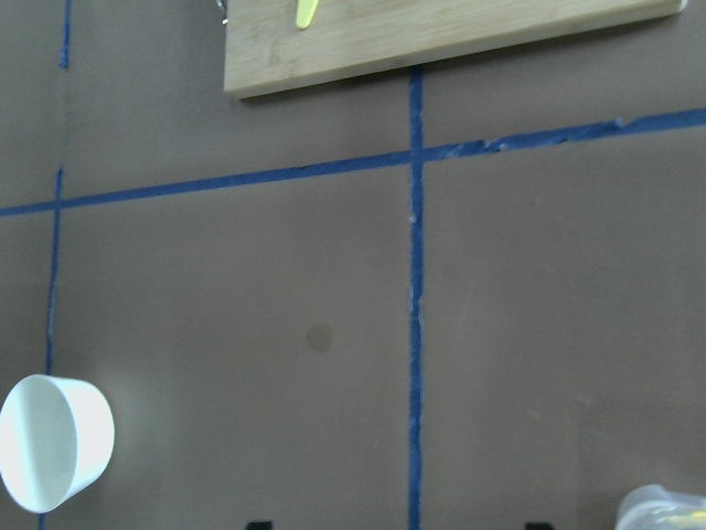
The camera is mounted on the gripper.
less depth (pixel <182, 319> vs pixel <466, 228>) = pixel <466, 228>
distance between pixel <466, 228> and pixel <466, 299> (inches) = 2
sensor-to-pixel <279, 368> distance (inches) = 16
